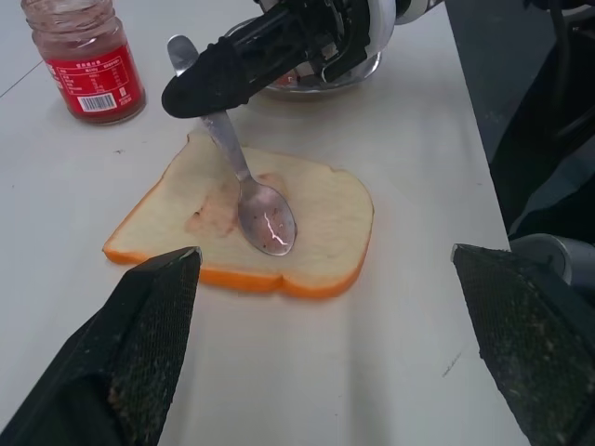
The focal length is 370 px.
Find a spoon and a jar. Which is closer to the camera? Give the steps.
Spoon: pixel (265, 217), depth ≈ 20.6 cm
Jar: pixel (79, 37), depth ≈ 22.8 cm
Compare the depths: 20.6 < 22.8
Answer: spoon
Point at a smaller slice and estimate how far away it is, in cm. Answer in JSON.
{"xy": [189, 209], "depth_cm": 21.4}
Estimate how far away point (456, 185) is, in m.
0.243
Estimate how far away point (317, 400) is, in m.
0.158
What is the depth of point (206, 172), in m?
0.228
